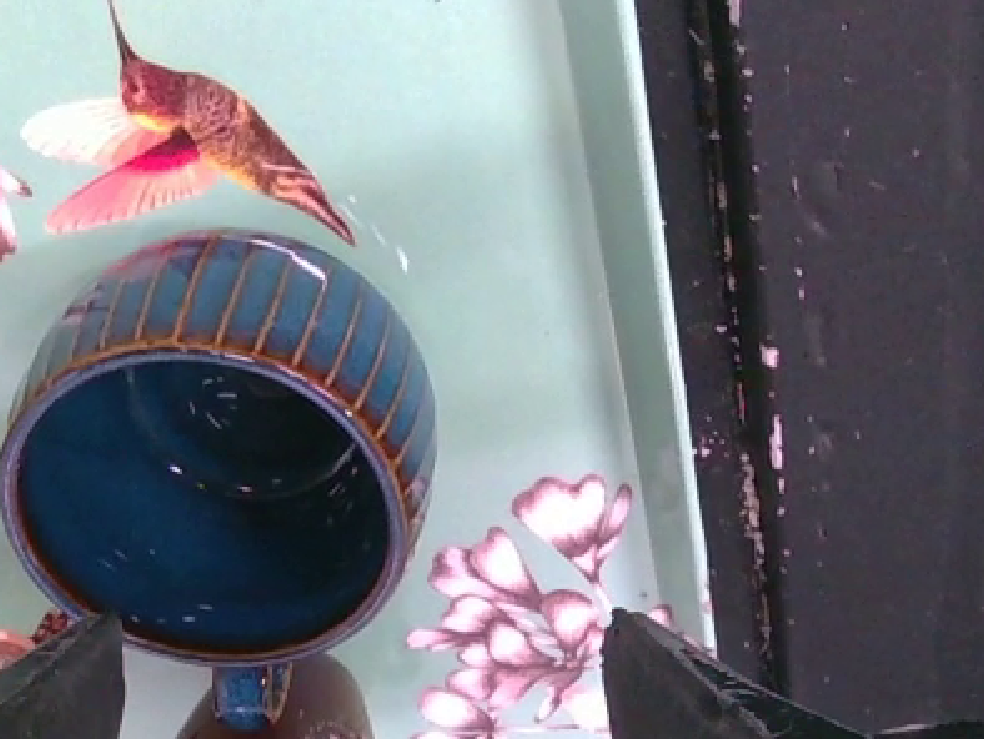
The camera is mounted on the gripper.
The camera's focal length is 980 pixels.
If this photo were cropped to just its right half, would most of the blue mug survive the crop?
no

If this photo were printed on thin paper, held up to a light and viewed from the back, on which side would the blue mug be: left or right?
right

